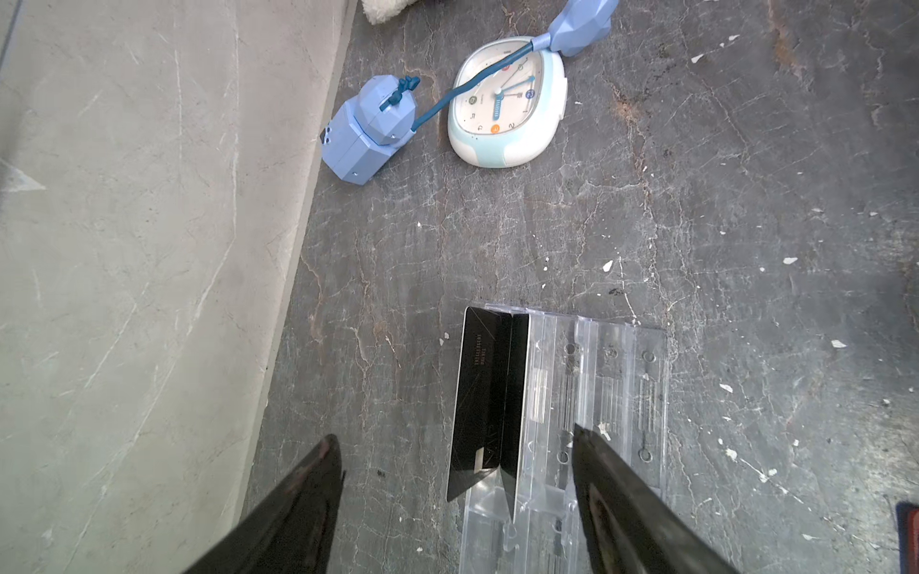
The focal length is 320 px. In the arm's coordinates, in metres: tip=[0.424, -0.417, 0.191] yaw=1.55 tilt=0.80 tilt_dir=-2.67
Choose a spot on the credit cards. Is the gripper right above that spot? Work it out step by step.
Credit cards: pixel (489, 392)
Spot straight below the gripper: (526, 408)
Gap right in the image: about -0.018 m
Gap up in the image: about 0.008 m
Image right, in the arm's axes = (cos(yaw), sin(yaw)) = (cos(1.55), sin(1.55)) = (0.021, 1.000)
Image up, in the arm's axes = (-sin(yaw), cos(yaw)) = (-1.000, 0.021)
Move = gap right * image right + gap up * image up = -0.018 * (0.021, 1.000) + 0.008 * (-1.000, 0.021) = (-0.008, -0.018) m
Goal = tip + move = (0.424, -0.417) + (-0.008, -0.018) = (0.416, -0.435) m
Distance to move = sqrt((-0.008)^2 + (-0.018)^2) = 0.01970 m
Lined up (within 0.02 m)? 0.01970 < 0.02, so yes
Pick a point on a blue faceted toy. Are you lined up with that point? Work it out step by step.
Blue faceted toy: pixel (367, 134)
Spot straight below the gripper: (526, 408)
Gap right in the image: about -0.140 m
Gap up in the image: about 0.206 m
Image right, in the arm's axes = (cos(yaw), sin(yaw)) = (cos(1.55), sin(1.55)) = (0.021, 1.000)
Image up, in the arm's axes = (-sin(yaw), cos(yaw)) = (-1.000, 0.021)
Move = gap right * image right + gap up * image up = -0.140 * (0.021, 1.000) + 0.206 * (-1.000, 0.021) = (-0.209, -0.136) m
Goal = tip + move = (0.424, -0.417) + (-0.209, -0.136) = (0.215, -0.553) m
Distance to move = sqrt((-0.209)^2 + (-0.136)^2) = 0.249 m
Lined up (within 0.02 m)? 0.249 >= 0.02, so no
